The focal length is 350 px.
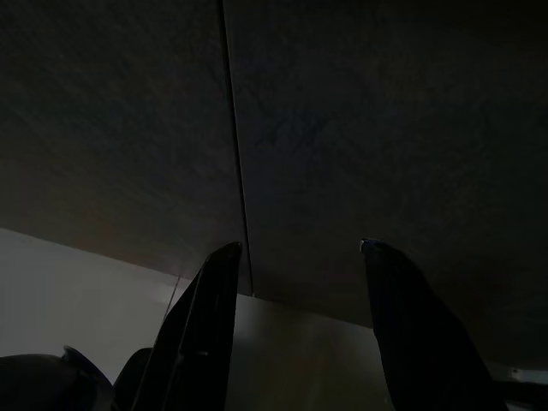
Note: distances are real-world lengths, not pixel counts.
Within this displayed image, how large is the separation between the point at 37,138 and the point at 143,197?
0.10 meters

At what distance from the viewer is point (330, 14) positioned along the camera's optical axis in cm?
12.6

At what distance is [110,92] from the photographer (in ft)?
0.68

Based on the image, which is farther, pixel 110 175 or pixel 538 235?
pixel 110 175

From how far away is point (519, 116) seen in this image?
14.3 cm

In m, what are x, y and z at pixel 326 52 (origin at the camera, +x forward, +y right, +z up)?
(0.141, 0.022, 0.059)

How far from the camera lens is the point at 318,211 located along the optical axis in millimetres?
271

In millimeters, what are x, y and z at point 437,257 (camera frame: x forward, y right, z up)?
(285, 136, -48)

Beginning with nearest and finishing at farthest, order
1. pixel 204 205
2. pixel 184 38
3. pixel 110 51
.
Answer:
1. pixel 184 38
2. pixel 110 51
3. pixel 204 205

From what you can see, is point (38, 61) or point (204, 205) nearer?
point (38, 61)

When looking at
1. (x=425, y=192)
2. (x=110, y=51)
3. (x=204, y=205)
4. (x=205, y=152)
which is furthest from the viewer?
(x=204, y=205)

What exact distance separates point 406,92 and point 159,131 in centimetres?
15.6

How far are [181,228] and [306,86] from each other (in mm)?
282

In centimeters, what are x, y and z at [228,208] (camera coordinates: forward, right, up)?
(31.2, -4.0, -0.9)

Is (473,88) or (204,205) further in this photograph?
(204,205)

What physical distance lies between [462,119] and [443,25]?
49mm

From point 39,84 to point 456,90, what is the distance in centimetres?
23.8

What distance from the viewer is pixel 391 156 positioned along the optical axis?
188mm

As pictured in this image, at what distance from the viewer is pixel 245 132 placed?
0.673 feet

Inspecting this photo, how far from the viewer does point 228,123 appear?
0.664ft

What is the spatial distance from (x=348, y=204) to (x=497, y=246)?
109mm

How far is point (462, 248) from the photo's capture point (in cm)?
26.1

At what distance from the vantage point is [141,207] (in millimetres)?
376
